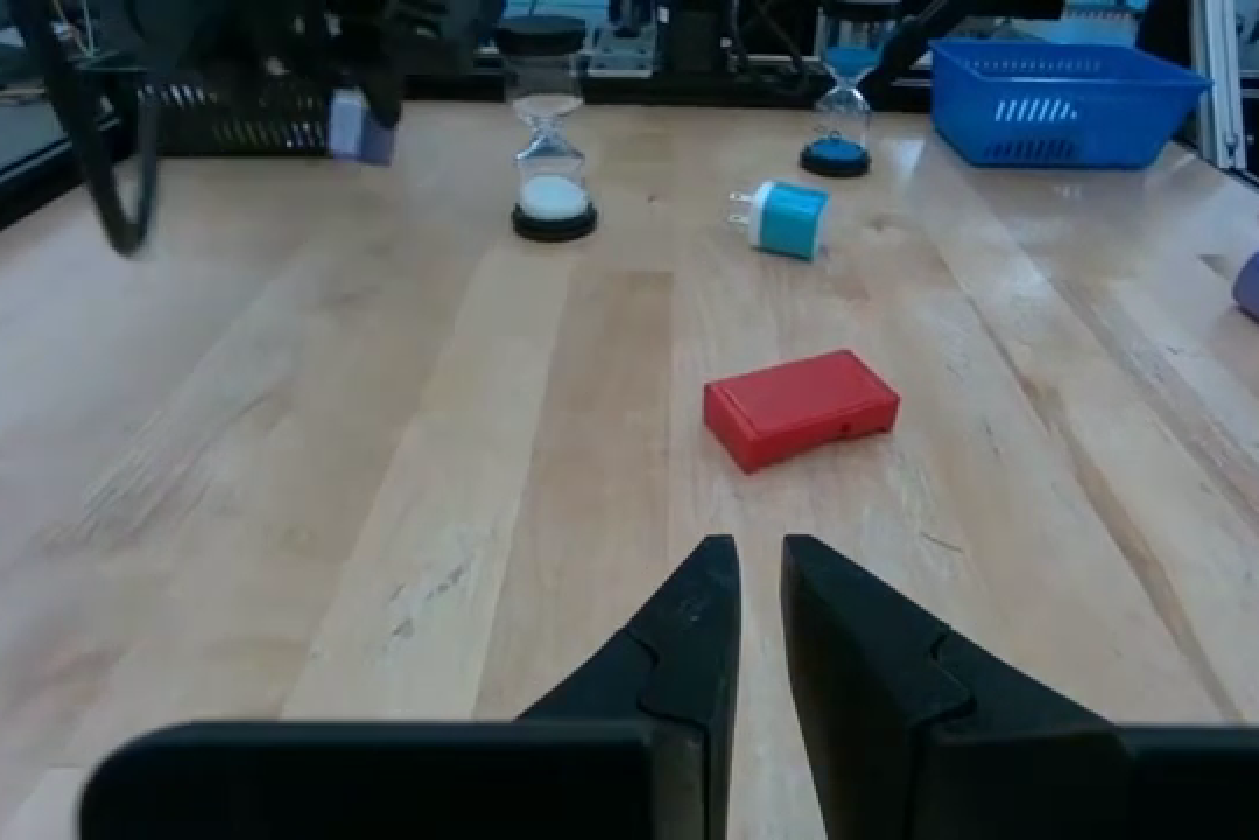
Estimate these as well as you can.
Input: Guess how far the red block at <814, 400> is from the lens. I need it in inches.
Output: roughly 10.3 in
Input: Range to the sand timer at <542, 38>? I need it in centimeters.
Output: roughly 34.1 cm
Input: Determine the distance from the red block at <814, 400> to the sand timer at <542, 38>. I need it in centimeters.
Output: roughly 21.5 cm
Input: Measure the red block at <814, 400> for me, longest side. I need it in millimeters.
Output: roughly 64 mm
